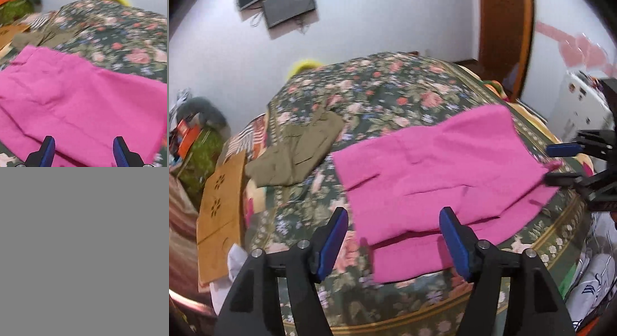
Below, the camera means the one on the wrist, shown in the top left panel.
Which lies at the greater depth: the pink pants near (78, 99) or point (19, 0)?
Options: point (19, 0) | the pink pants near (78, 99)

point (19, 0)

How far is point (119, 150) from where the picture was taken?
Options: 94 millimeters | 362 millimeters | 184 millimeters | 712 millimeters

94 millimeters

distance camera point (25, 3)
Options: 2384 millimeters | 1486 millimeters | 3824 millimeters | 926 millimeters

1486 millimeters

Which of point (115, 43) and point (118, 125) is at the front, depth-wise?
Options: point (115, 43) | point (118, 125)

point (118, 125)

closest to cam between point (110, 143) and point (59, 98)?
Options: point (59, 98) | point (110, 143)

point (110, 143)

Distance of point (118, 125) relative to the pink pants near (78, 99)?
Options: 308 millimeters | 604 millimeters | 157 millimeters | 80 millimeters

80 millimeters

Measure how far point (59, 98) and point (25, 3) are from each other.
Options: 3492 millimeters | 1735 millimeters

1735 millimeters

Point (119, 150) from point (110, 143), distance?
Options: 30 millimeters | 94 millimeters | 17 millimeters | 53 millimeters

94 millimeters

